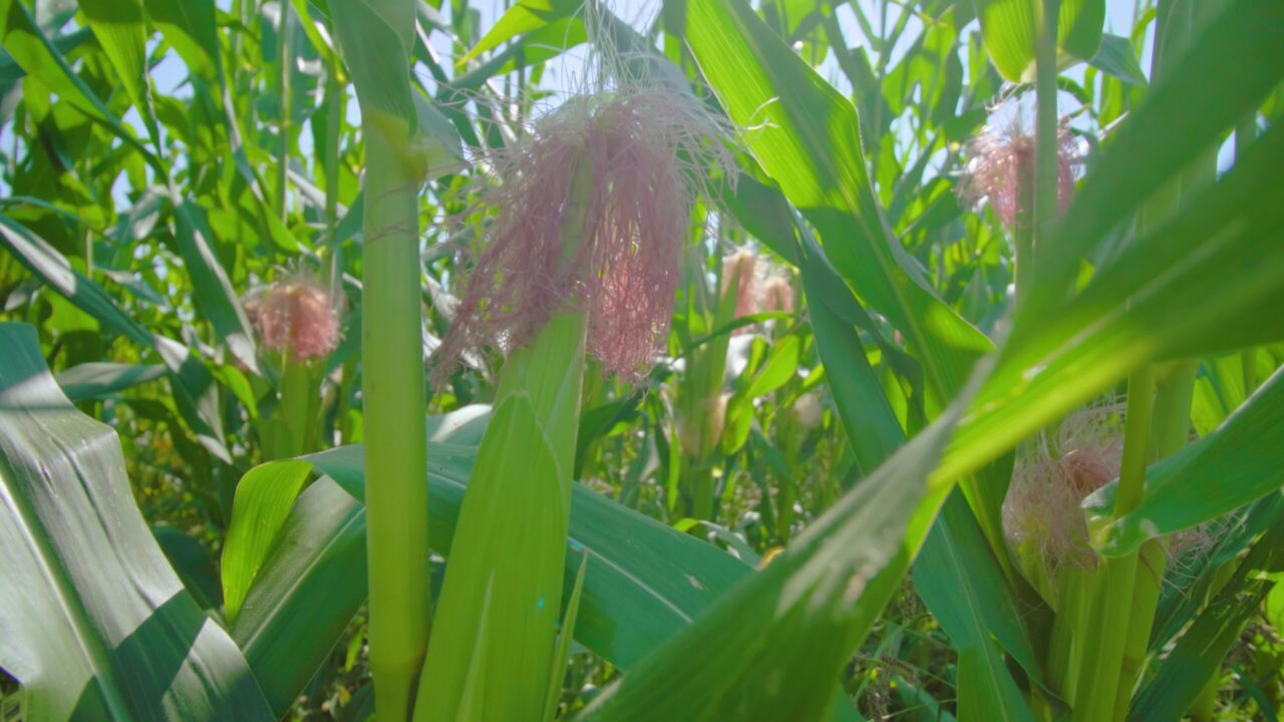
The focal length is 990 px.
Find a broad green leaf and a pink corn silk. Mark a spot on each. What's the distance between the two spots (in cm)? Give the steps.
Broad green leaf: at (333, 566), depth ≈ 45.6 cm
Pink corn silk: at (609, 234), depth ≈ 36.9 cm
Difference across the image ≈ 19.3 cm
Depth difference = 45.6 - 36.9 = 8.7 cm
Straight-line distance = √(difference across the image² + depth difference²) = √(19.3² + 8.7²) = 21.2 cm
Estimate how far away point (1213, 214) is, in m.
0.20
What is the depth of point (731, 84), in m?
0.43
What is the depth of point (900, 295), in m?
0.44
